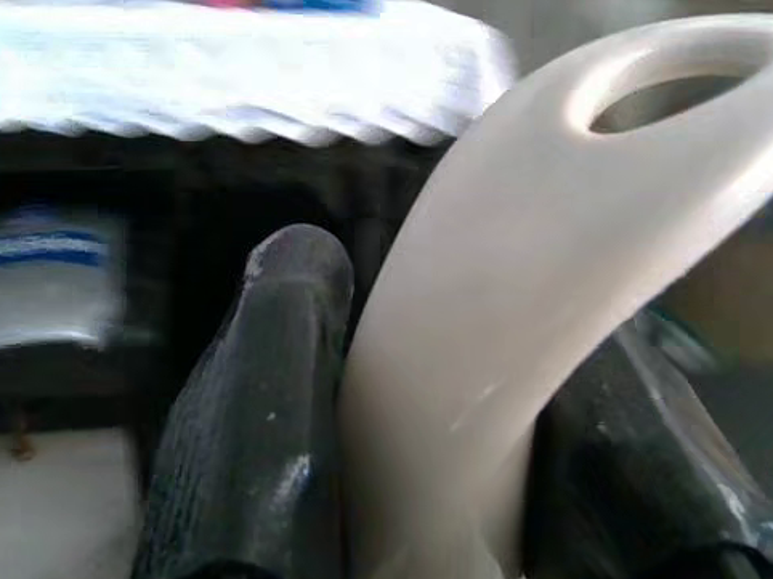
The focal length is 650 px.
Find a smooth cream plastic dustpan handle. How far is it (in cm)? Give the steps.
Position in the image: (494, 260)
Opposite edges: (350, 487), (747, 15)
Span in the image = √((747 − 350)² + (487 − 15)²) = 617 px
Physical span ≈ 6.1 cm
Depth = focal length × physical span / span in the image = 650 × 6.1 / 617 = 6.4 cm
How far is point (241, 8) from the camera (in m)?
0.652
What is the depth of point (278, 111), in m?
0.638
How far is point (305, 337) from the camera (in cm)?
6.3
